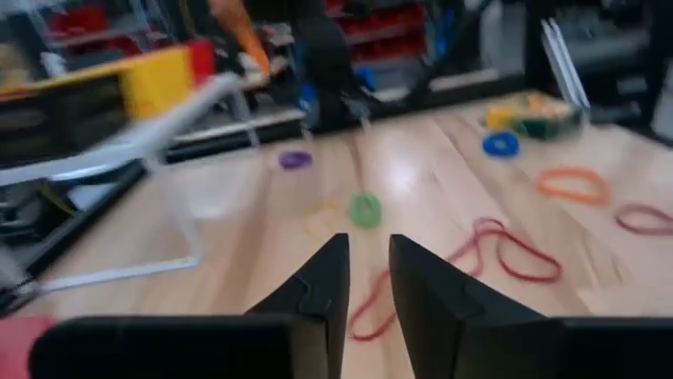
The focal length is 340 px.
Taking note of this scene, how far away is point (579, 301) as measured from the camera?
22.7 cm

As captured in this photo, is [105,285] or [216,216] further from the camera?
[216,216]

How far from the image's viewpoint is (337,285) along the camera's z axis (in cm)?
7.3

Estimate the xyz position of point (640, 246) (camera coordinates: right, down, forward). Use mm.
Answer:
(229, 41, 256)

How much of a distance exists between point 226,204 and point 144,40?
3836 mm

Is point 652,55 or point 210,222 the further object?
point 652,55

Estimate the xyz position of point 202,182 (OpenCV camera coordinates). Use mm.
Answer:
(-221, -16, 548)

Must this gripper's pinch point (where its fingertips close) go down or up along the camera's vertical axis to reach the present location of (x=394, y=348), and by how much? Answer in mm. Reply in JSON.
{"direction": "down", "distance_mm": 85}

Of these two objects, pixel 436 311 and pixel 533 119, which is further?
pixel 533 119

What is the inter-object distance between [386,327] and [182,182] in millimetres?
452

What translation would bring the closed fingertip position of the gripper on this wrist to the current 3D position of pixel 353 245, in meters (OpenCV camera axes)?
(0.004, 0.032, 0.220)

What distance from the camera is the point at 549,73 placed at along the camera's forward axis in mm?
578

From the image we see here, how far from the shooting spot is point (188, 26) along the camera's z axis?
3838mm

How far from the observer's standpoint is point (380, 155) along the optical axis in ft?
1.631

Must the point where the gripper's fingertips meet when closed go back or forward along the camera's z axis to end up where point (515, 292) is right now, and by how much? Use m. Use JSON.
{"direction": "forward", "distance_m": 0.135}

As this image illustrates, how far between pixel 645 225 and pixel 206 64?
1.855ft

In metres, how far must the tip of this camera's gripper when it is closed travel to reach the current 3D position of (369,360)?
0.145

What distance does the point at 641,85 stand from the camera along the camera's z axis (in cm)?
58.6

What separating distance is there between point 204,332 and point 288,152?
0.533 m

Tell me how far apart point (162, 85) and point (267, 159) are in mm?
216

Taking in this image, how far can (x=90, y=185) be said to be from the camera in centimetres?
166.6

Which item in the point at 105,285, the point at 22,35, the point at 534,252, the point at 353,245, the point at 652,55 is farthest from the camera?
the point at 22,35

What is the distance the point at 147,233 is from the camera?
1.430ft

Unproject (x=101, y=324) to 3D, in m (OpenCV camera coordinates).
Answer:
(-0.025, 0.014, 0.036)

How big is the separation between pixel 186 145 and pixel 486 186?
1.829ft

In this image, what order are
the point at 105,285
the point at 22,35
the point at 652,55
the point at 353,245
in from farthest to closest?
1. the point at 22,35
2. the point at 652,55
3. the point at 105,285
4. the point at 353,245

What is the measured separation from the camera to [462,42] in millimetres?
568
